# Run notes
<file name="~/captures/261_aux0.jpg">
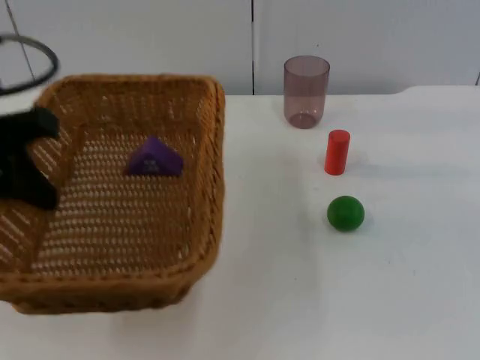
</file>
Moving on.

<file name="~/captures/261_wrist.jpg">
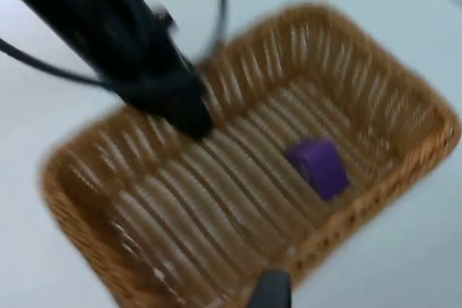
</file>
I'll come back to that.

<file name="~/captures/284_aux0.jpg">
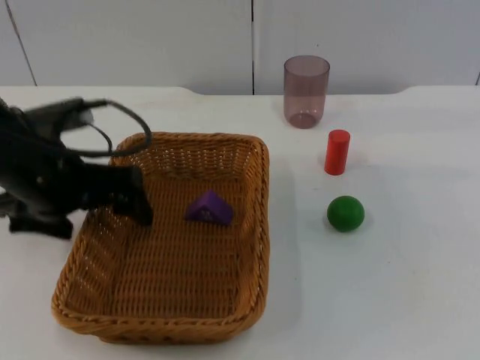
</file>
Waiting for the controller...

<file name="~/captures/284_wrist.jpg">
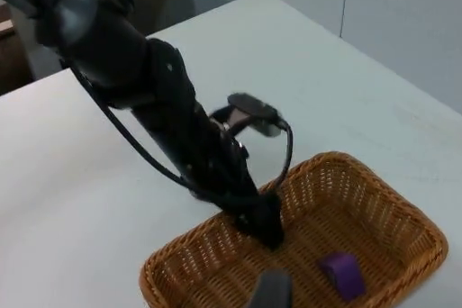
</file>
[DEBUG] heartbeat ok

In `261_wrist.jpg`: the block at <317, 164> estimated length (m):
0.069
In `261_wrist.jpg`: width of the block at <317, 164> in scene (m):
0.046
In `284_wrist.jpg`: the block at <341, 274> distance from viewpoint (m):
0.601
